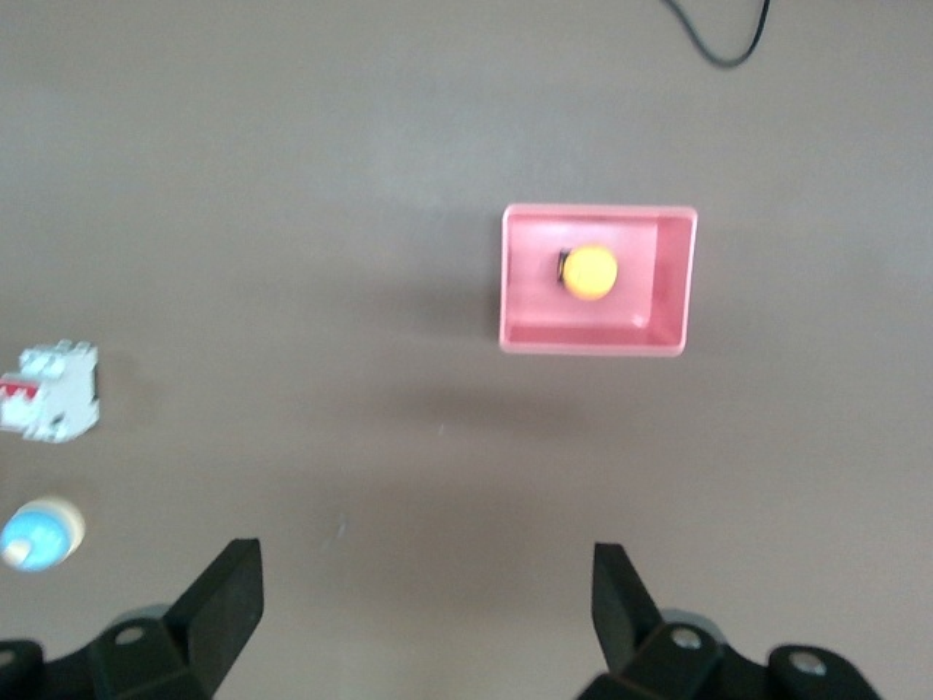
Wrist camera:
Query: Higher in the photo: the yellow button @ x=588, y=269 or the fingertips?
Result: In the photo, the yellow button @ x=588, y=269 appears higher than the fingertips.
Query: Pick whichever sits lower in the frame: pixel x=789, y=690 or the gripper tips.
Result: Pixel x=789, y=690 is lower in the frame.
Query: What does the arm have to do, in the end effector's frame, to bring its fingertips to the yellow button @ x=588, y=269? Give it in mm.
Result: The gripper should go 100 mm right, 91 mm up and 263 mm forward.
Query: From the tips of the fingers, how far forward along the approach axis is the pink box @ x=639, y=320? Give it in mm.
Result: Estimated 348 mm.
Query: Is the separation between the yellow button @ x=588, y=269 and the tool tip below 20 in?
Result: yep
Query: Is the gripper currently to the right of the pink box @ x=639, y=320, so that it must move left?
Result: nope
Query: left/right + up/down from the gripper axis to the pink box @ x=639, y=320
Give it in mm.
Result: To center the pink box @ x=639, y=320 on the tool axis, the gripper moves 165 mm right and 48 mm up.
